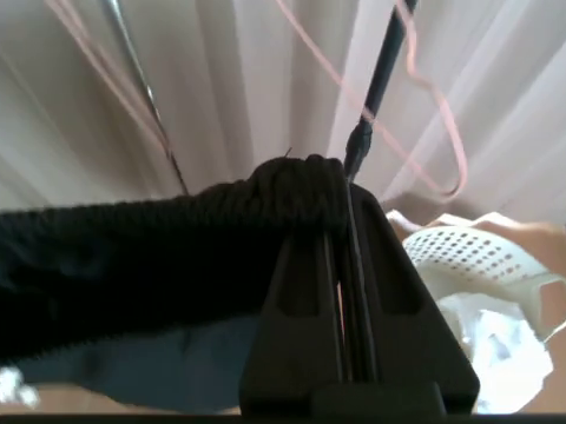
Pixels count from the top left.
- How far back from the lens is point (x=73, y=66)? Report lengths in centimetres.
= 76.7
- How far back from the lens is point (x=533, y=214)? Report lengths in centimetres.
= 136.6
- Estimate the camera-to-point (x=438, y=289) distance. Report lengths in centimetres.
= 126.5
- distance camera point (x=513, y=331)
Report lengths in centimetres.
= 91.4
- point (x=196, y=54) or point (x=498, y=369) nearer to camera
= point (x=196, y=54)
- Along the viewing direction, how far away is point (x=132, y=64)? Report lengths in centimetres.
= 71.8
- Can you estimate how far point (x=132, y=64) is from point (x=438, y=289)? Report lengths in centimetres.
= 110.3
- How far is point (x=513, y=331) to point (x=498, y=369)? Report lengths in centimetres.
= 10.4
